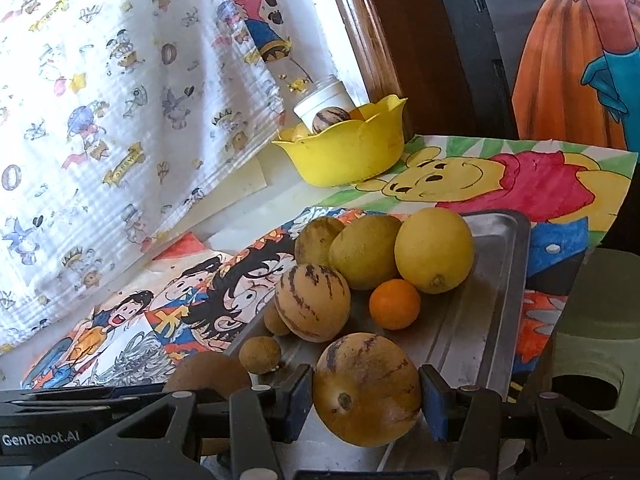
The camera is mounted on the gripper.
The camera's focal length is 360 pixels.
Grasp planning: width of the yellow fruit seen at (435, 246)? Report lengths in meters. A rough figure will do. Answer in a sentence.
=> The width of the yellow fruit seen at (435, 246) is 0.05 meters.
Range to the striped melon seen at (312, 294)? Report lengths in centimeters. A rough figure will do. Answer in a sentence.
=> The striped melon seen at (312, 294) is at a depth of 23 centimeters.
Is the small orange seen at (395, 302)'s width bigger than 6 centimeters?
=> no
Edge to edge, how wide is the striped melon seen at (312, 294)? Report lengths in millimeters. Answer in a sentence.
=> Edge to edge, the striped melon seen at (312, 294) spans 50 millimeters.
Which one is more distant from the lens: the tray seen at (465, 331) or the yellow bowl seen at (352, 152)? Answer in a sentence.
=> In terms of distance to the camera, between the tray seen at (465, 331) and the yellow bowl seen at (352, 152) the larger belongs to the yellow bowl.
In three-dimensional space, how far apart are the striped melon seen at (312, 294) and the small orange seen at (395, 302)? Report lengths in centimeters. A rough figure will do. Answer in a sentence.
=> Taking depth into account, the striped melon seen at (312, 294) and the small orange seen at (395, 302) are 5 centimeters apart.
